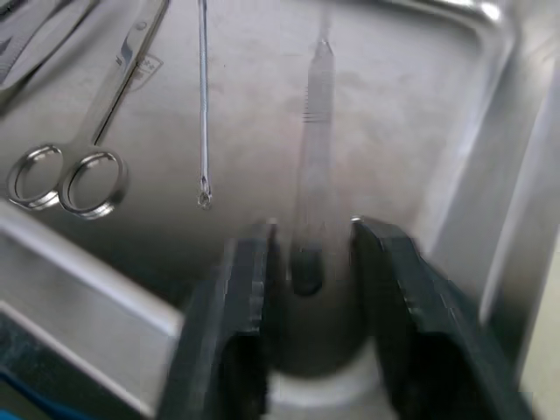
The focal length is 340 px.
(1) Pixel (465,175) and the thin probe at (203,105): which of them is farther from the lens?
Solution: the thin probe at (203,105)
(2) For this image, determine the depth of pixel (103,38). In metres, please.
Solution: 0.153m
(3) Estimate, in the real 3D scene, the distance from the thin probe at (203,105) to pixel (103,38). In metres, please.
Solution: 0.066m
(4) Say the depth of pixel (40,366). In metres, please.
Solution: 0.092m
